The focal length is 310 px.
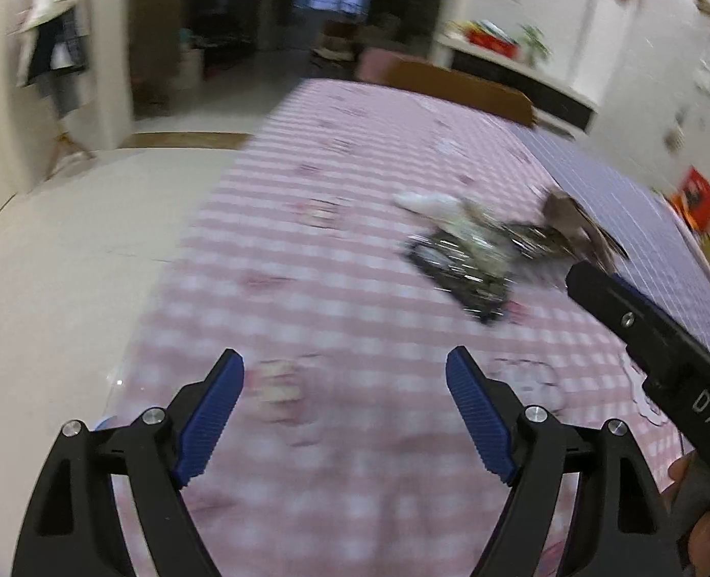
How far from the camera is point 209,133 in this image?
1.84 meters

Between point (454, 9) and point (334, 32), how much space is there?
202.0cm

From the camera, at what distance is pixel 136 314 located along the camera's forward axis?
898 mm

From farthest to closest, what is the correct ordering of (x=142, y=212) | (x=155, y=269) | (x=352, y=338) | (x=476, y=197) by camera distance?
(x=142, y=212)
(x=155, y=269)
(x=476, y=197)
(x=352, y=338)

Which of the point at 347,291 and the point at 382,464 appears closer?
the point at 382,464

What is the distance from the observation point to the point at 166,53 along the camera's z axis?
66.06 inches

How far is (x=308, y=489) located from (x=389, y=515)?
4.2cm

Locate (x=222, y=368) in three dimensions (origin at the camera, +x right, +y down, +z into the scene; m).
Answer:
(-0.045, 0.028, 0.099)

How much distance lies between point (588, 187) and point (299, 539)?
68.2cm

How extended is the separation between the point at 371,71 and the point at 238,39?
8.714 feet

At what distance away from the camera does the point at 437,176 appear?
0.35m

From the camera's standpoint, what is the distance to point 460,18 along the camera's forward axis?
3.557ft

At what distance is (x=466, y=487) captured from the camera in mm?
138

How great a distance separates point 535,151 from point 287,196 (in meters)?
0.54

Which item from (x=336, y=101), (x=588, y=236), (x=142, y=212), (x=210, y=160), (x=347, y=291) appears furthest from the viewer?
(x=210, y=160)

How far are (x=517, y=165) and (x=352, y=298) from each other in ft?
1.33

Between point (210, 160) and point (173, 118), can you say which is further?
point (173, 118)

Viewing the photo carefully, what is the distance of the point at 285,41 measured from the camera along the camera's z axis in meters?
4.05

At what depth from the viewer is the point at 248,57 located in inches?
149.19

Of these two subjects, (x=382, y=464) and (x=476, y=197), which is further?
(x=476, y=197)

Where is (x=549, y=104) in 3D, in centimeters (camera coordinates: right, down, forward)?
(96.8, -87.5, 112.9)

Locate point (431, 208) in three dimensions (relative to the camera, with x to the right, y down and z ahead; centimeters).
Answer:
(7.2, -7.5, 28.5)

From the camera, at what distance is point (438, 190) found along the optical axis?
326mm
